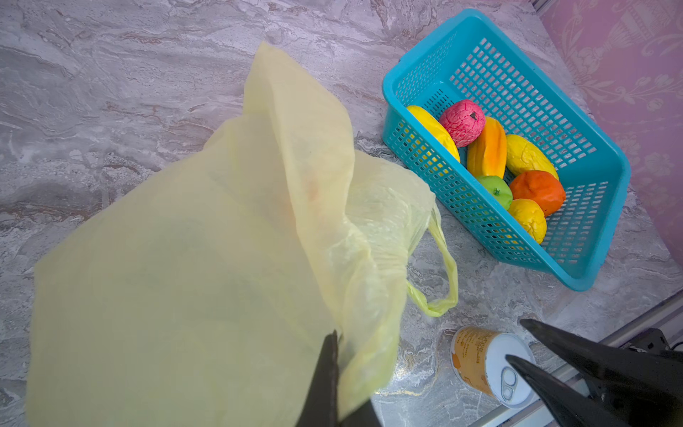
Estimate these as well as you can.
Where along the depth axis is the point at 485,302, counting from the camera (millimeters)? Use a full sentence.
The camera's distance to the point at 485,302 comes out to 370 mm.

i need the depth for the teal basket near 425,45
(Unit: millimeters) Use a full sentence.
The range from the camera to the teal basket near 425,45 is 338 mm.

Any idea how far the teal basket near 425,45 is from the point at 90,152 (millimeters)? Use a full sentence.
The segment joining the teal basket near 425,45 and the point at 90,152 has a length of 458 mm.

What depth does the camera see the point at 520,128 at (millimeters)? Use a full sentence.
The point at 520,128 sits 438 mm from the camera.

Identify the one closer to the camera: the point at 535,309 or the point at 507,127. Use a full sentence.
Comparing how far the point at 535,309 and the point at 507,127 are from the camera, the nearer is the point at 535,309.

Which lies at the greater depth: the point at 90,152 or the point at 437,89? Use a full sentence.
Comparing how far the point at 90,152 and the point at 437,89 are from the camera, the farther is the point at 437,89.

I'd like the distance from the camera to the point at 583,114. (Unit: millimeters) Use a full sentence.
Measured from the camera, the point at 583,114 is 377 mm away.

